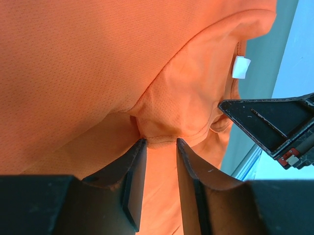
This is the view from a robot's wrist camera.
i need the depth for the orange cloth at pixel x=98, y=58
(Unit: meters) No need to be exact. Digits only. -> 0.10
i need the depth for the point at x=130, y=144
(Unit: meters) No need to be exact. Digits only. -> 0.14
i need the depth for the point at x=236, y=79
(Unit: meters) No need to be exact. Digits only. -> 0.25
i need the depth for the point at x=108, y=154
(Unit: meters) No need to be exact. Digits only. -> 0.13
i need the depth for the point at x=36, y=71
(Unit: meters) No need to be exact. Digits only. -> 0.08
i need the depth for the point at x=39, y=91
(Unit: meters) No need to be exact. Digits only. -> 0.08
